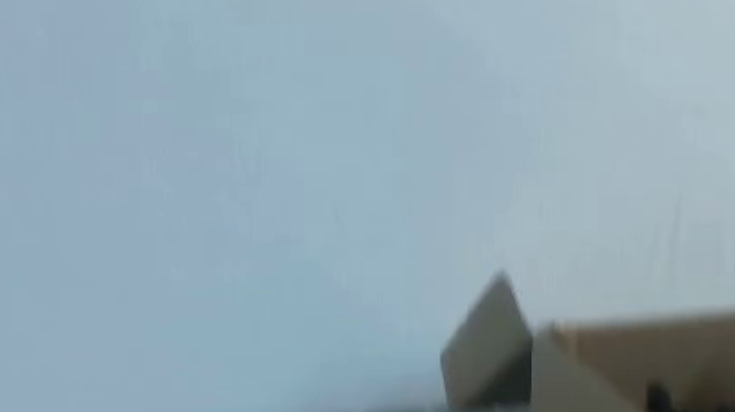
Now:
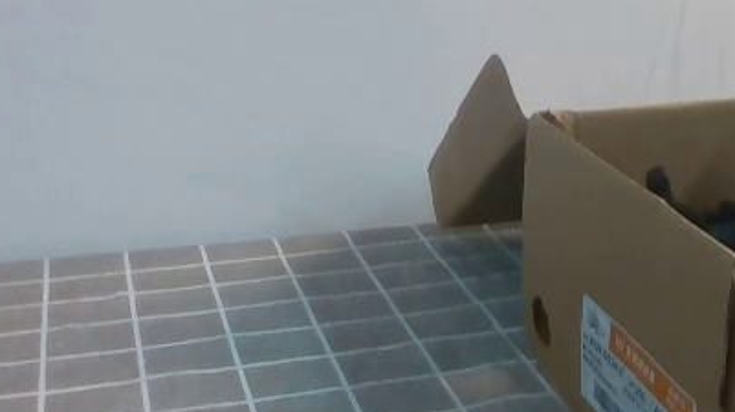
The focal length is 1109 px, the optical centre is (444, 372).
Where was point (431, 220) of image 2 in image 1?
[443, 403]
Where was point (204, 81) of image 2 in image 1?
[230, 280]
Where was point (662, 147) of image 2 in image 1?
[662, 352]
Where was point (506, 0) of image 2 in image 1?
[513, 204]
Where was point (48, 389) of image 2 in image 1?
out of view
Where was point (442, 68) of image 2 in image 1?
[453, 265]
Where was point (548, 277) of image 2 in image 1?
out of view
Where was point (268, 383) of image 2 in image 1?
out of view
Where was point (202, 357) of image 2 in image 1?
out of view
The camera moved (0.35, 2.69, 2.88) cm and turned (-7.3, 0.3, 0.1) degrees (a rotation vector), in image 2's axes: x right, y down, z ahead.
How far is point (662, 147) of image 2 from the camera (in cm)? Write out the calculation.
In image 1: (662, 352)
Lens distortion: small
Corrected for the turn = (662, 352) rotated by (7.3, -0.3, -0.1) degrees = (658, 209)
Disparity in y = 209 - 147 = 62 px
Pixels from centre = 209 - 372 = -163 px
Depth = (focal length * move down - pixels from centre * move ahead) / disparity = (1109 * 2.69 - (-163) * 2.88) / 62 = (2983.21 - (-469.44)) / 62 = 3452.65 / 62 = 55.7 cm
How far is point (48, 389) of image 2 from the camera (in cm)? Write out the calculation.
In image 1: out of view, so can't triangulate
Depth ≈ 55.8 cm
